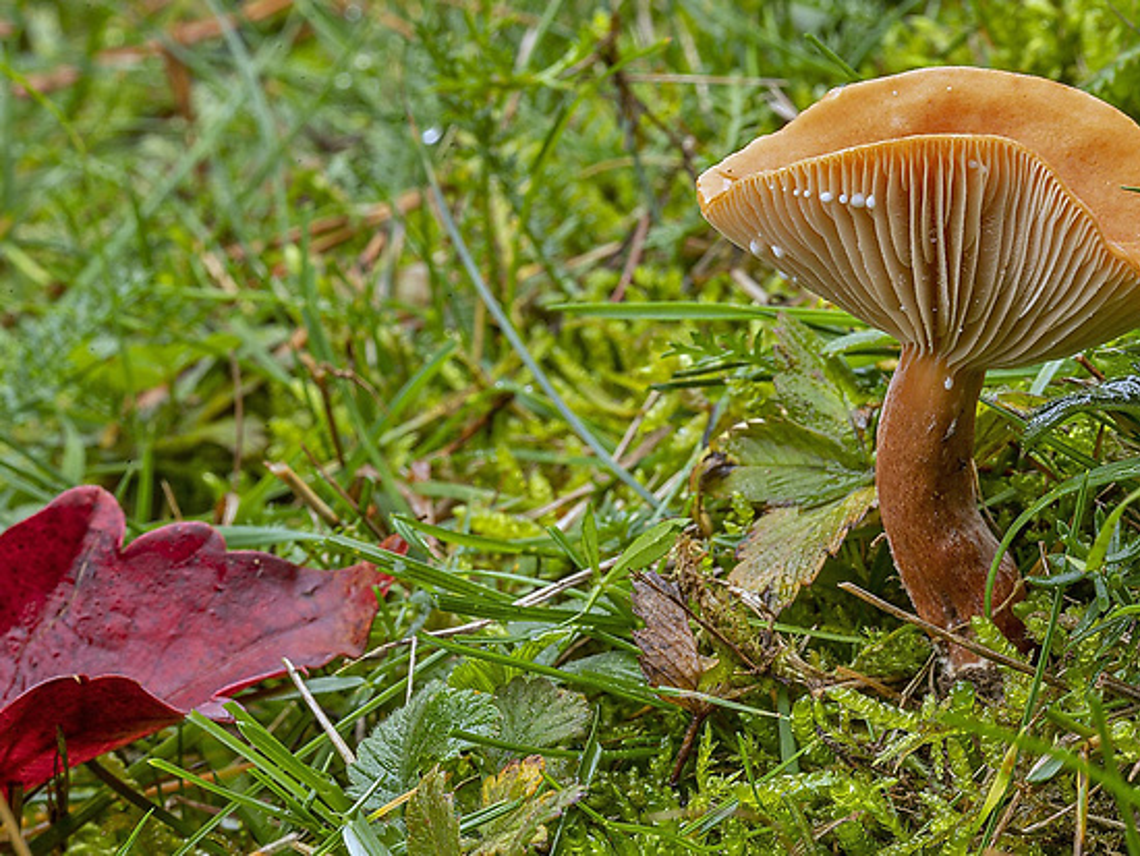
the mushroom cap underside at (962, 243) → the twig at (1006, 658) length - 4.3 centimetres
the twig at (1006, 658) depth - 14.6 centimetres
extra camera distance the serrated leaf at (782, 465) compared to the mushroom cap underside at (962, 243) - 2.9 centimetres
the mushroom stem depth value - 15.7 centimetres
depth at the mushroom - 14.4 centimetres
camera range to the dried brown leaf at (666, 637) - 15.5 centimetres
